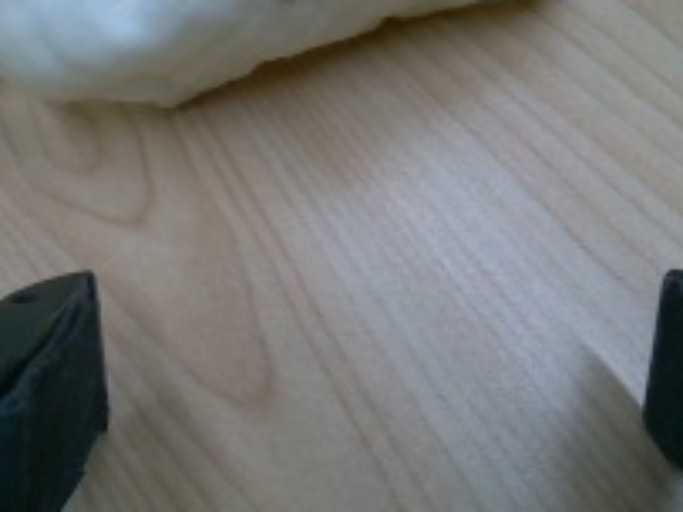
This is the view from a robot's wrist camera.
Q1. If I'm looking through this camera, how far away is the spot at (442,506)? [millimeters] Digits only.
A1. 99

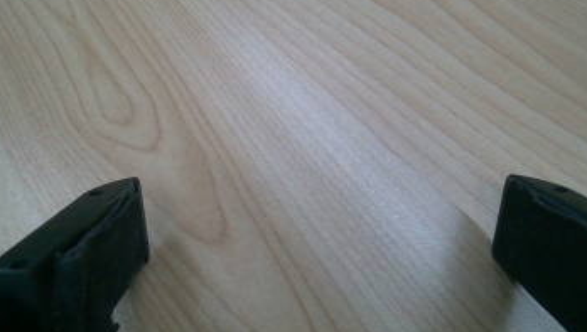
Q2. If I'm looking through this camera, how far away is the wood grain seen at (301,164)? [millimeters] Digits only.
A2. 108

